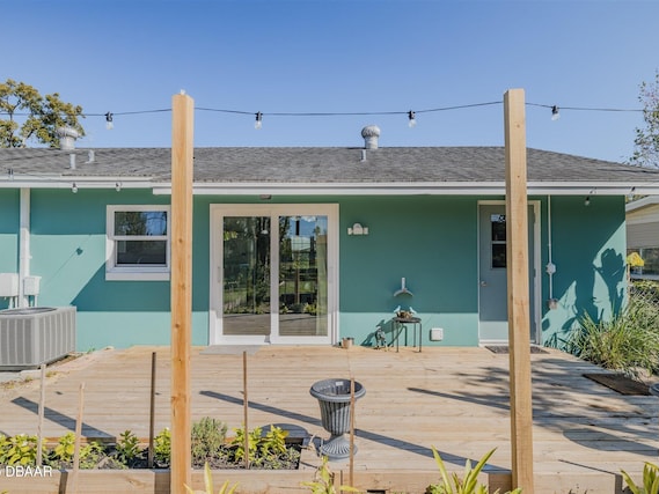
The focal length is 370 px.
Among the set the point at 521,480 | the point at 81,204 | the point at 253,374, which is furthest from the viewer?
the point at 81,204

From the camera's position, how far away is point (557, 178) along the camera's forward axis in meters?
5.21

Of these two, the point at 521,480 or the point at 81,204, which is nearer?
the point at 521,480

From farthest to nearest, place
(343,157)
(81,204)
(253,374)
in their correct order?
(343,157) → (81,204) → (253,374)

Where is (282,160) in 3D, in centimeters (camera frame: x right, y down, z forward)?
(-94, -172, 721)

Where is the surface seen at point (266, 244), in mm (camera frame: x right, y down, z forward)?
(-1032, -40, 6026)

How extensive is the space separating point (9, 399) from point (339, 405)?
363 centimetres

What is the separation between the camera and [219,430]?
2.69m

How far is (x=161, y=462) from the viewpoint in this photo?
2.48 m

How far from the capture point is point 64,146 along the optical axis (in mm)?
8560

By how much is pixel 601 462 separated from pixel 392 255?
3.85m

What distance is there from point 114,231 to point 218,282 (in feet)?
6.27

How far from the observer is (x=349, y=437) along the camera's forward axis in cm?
265

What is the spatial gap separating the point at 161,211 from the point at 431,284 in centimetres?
459

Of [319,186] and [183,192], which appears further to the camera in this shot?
[319,186]

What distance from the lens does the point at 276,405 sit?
3.52 meters

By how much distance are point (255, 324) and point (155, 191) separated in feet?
8.40

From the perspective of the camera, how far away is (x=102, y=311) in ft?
19.5

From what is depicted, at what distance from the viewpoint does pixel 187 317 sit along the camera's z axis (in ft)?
7.38

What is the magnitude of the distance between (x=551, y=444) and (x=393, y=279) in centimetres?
345

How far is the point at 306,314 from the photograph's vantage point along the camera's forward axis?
19.8 feet

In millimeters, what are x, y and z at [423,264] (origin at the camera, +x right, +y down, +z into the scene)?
(1535, 283, 5975)
